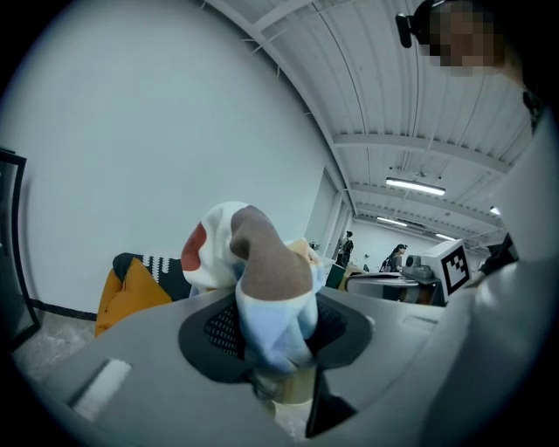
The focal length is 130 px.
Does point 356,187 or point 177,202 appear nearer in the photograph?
point 177,202

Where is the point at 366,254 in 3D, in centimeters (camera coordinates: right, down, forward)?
(348.7, 126.9, 460.2)

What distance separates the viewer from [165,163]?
25.12 inches

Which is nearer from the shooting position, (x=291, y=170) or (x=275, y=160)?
(x=275, y=160)

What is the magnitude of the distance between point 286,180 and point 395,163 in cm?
222.1

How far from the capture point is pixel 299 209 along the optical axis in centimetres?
187.7

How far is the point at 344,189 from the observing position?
3.358 metres

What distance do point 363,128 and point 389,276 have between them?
7.693 ft

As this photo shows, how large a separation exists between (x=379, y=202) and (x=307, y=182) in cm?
332.6

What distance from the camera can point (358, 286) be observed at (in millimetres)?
152

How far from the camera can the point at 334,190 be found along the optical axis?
339.2cm

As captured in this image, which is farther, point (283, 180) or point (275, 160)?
point (283, 180)

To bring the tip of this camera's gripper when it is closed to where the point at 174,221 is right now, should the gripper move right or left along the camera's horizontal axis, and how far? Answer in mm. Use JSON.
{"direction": "left", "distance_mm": 719}

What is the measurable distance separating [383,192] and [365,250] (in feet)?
8.845

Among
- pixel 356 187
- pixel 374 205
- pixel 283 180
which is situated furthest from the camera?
pixel 374 205

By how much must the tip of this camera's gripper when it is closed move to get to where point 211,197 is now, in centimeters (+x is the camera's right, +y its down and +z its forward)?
(-51.9, -24.5, 82.5)

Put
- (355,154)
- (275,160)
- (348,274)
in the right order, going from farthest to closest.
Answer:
(348,274) → (355,154) → (275,160)

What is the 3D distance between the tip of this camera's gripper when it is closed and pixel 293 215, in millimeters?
1721

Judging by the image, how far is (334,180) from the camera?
292.5 centimetres

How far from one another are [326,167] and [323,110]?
43.26 inches

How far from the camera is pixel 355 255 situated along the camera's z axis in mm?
4811

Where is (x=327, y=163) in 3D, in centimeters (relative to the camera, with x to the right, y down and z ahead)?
(92.3, -112.8, 230.7)

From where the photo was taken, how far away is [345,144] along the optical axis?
1821 mm

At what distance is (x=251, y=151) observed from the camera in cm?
109.9

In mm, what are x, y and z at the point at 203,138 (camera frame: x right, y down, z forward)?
(-537, -601, 768)

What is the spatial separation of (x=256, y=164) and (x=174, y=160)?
69.3 cm

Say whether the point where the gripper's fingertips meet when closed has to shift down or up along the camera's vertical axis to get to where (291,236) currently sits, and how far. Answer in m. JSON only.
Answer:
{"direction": "down", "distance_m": 0.141}
